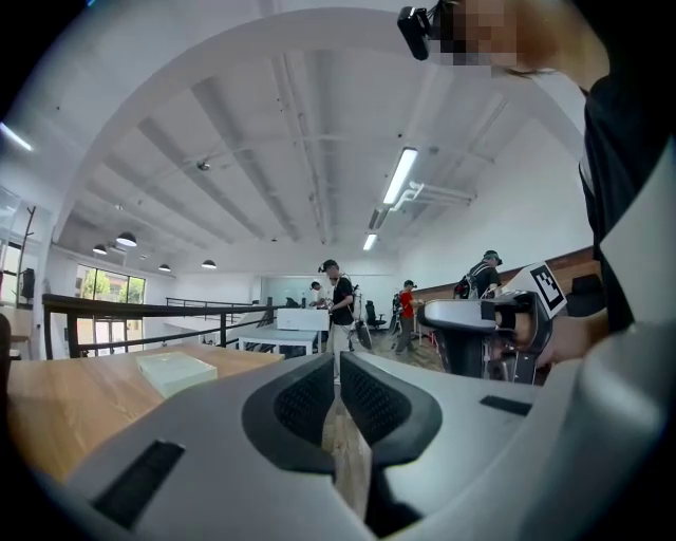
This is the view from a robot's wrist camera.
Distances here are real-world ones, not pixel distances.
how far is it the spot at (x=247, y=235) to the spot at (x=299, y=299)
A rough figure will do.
I get 3.4 m.
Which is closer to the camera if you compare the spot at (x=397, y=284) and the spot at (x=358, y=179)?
The spot at (x=358, y=179), by the look of it.
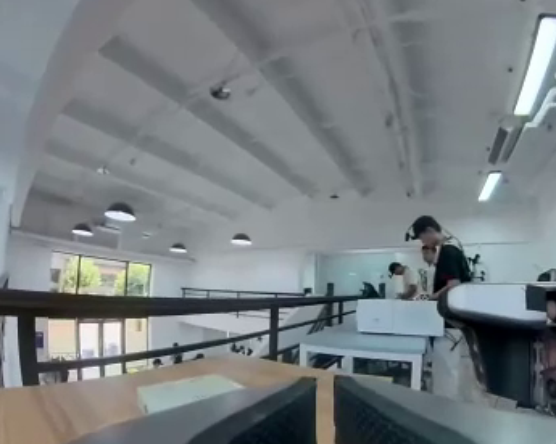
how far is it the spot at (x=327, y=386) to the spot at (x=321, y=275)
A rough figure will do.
I get 6.3 m.
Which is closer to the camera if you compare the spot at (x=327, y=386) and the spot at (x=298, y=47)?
The spot at (x=327, y=386), by the look of it.
